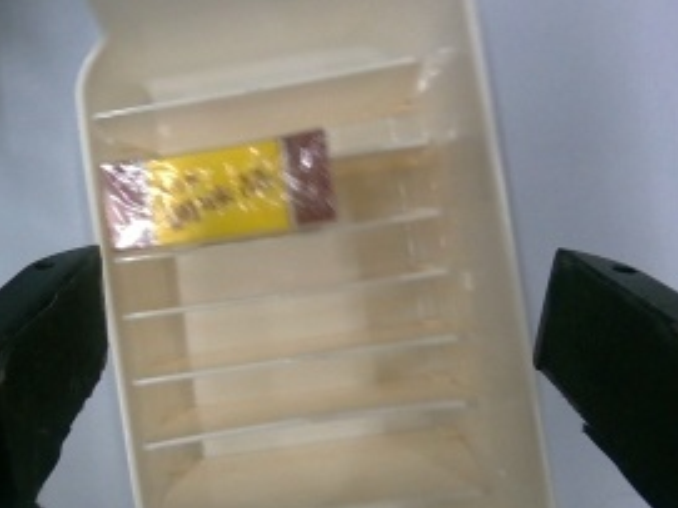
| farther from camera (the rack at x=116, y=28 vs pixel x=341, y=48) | Pixel x=341, y=48 |
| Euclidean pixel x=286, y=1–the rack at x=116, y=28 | 65 mm |
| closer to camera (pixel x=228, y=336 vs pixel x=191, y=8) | Pixel x=191, y=8 |
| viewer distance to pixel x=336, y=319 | 258 mm |
